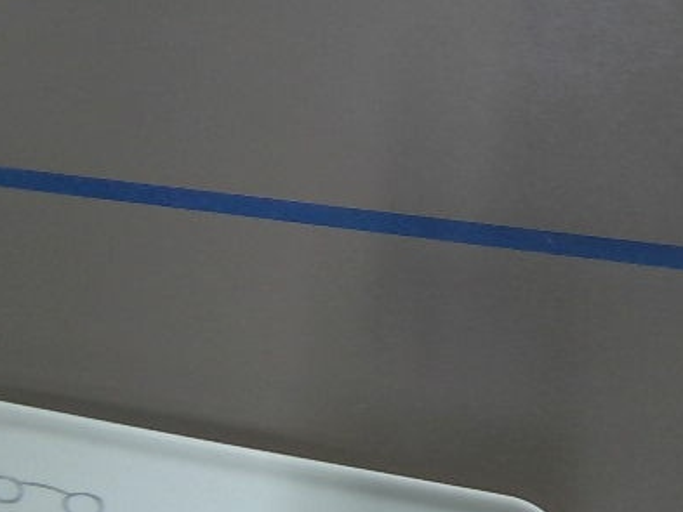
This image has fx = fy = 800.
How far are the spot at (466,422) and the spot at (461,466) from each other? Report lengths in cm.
Approximately 1.9 centimetres.
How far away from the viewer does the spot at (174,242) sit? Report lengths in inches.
Roughly 15.7 inches from the viewpoint.
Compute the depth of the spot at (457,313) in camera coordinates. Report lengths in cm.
It's about 35.8 centimetres away.
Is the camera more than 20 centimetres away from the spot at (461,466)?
Yes
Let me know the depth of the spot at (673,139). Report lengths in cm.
34.7 centimetres or so.
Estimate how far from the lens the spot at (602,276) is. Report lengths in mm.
That's 345 millimetres.
